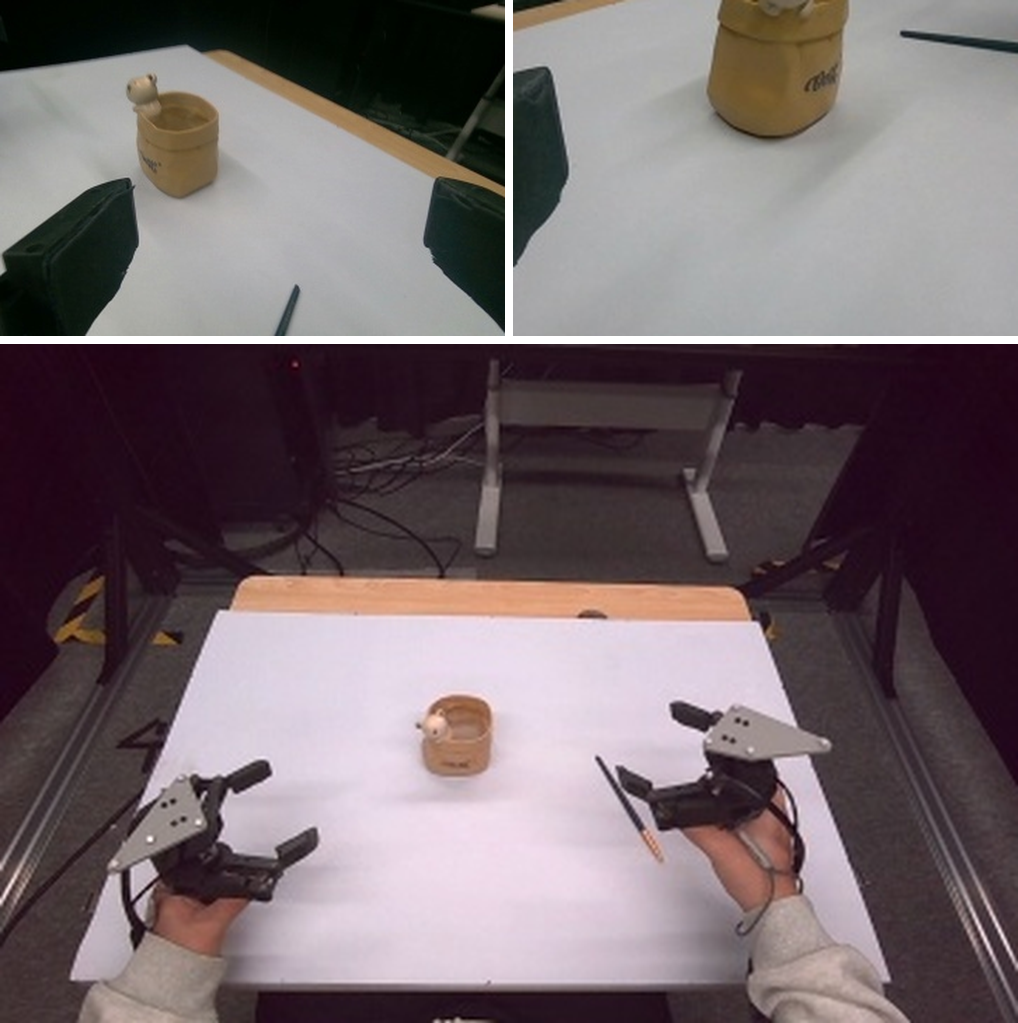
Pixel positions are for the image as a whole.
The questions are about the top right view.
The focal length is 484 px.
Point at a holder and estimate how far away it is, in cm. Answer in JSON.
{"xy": [774, 54], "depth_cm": 25.3}
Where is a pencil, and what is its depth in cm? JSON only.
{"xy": [992, 43], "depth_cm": 40.8}
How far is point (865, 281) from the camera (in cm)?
19.3
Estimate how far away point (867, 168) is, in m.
0.258
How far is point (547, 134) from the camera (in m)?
0.082
